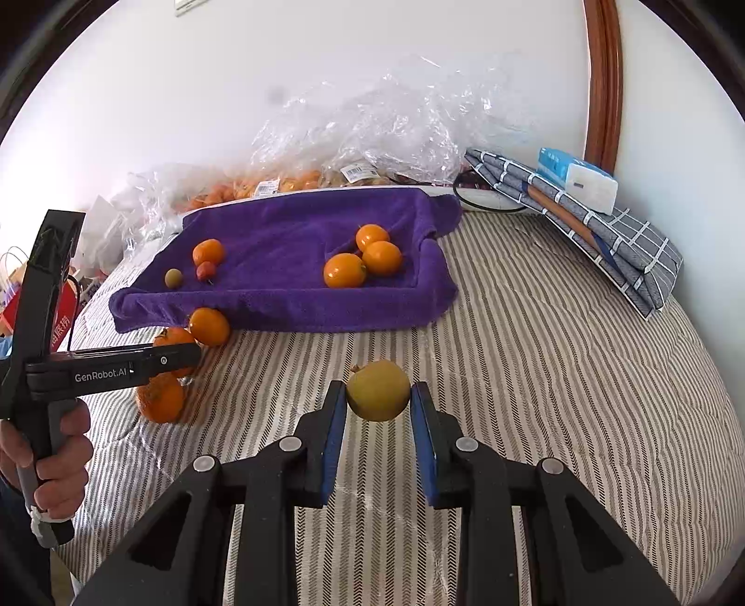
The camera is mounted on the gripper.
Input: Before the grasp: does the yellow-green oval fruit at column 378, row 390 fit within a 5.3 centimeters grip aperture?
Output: Yes
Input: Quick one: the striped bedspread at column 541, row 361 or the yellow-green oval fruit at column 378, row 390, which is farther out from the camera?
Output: The striped bedspread
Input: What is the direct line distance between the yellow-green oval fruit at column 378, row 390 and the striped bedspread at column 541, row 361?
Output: 14.2 centimeters
